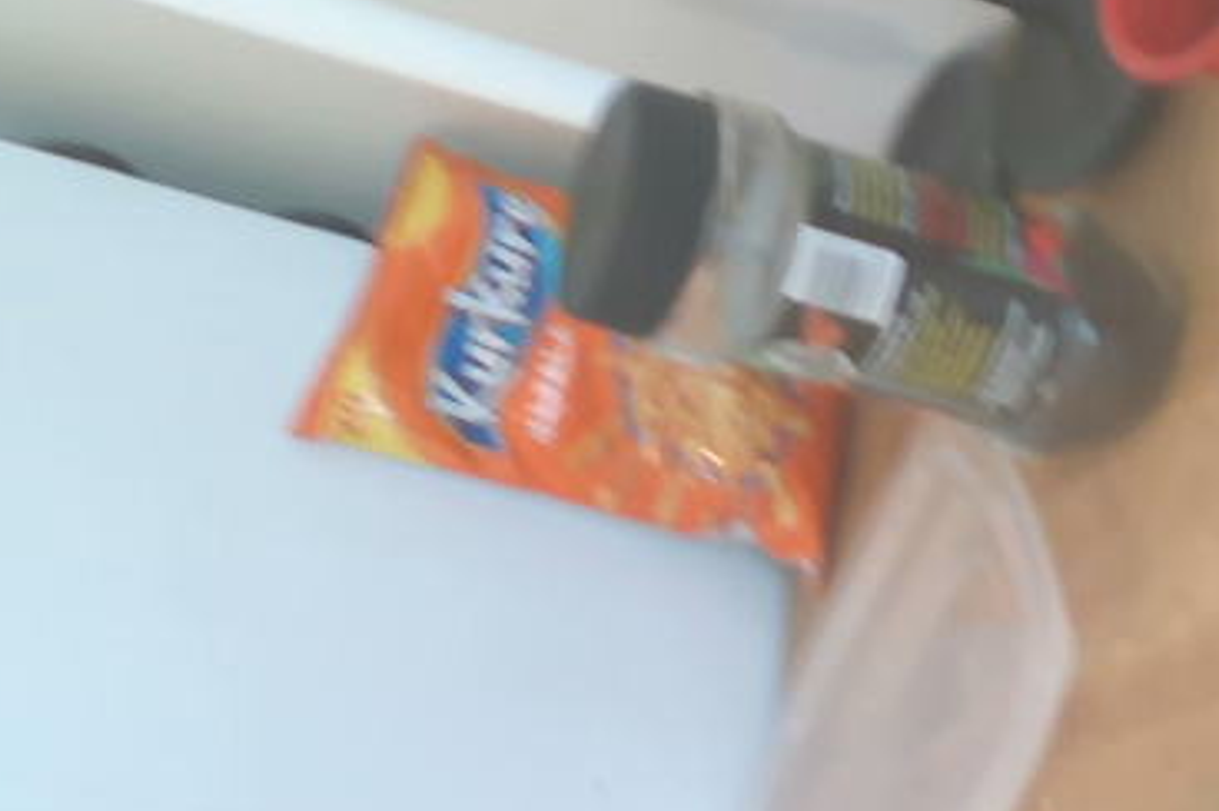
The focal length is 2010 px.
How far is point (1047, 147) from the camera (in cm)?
63.0
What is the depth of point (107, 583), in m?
0.696
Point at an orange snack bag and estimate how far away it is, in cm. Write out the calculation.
Location: (463, 373)
Opposite edges: (366, 289), (842, 414)
Span in the image = √((842 − 366)² + (414 − 289)²) = 492 px
Real span ≈ 18.3 cm
Depth = focal length × real span / span in the image = 2010 × 18.3 / 492 = 74.8 cm
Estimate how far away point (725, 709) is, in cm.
73.8
